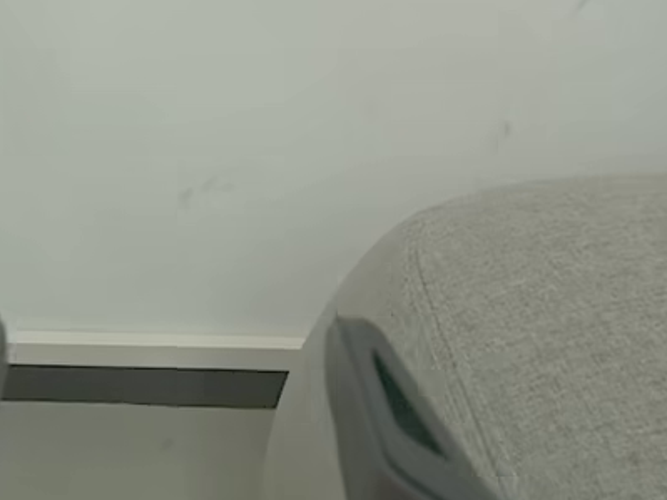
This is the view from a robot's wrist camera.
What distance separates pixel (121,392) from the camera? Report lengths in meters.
From where the picture was taken, pixel (121,392) is about 0.652 meters away.
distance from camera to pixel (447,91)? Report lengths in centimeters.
From the lens, pixel (447,91) is about 55.8 centimeters away.
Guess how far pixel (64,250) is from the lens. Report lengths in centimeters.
Pixel (64,250) appears at a camera distance of 58.1 centimeters.
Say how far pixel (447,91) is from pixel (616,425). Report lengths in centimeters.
Taking depth into account, pixel (447,91) and pixel (616,425) are 37.0 centimeters apart.
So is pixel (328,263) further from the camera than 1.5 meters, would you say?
no
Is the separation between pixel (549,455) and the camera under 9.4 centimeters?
no
